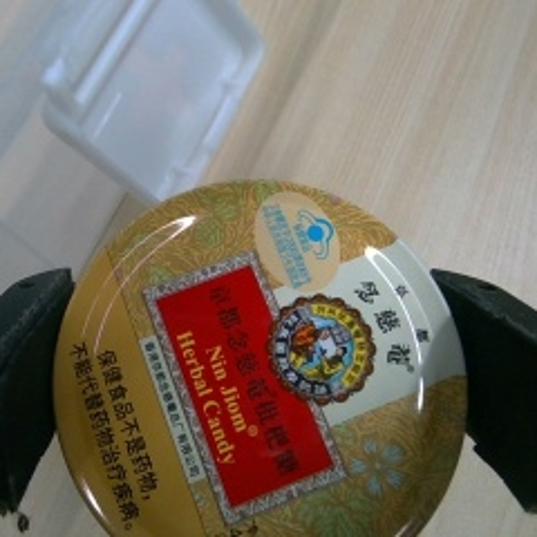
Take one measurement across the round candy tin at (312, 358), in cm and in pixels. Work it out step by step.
Physical size ≈ 6.4 cm
Edges: (57, 358), (462, 358)
Size in the image = 462 - 57 = 405 px
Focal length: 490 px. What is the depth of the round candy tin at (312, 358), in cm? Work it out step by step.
Depth = focal length × physical size / size in the image = 490 × 6.4 / 405 = 7.7 cm
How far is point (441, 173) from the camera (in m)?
0.205
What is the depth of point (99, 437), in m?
0.074
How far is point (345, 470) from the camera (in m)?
0.071
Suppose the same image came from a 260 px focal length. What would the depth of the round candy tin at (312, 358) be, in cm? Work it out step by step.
Depth = focal length × physical size / size in the image = 260 × 6.4 / 405 = 4.1 cm
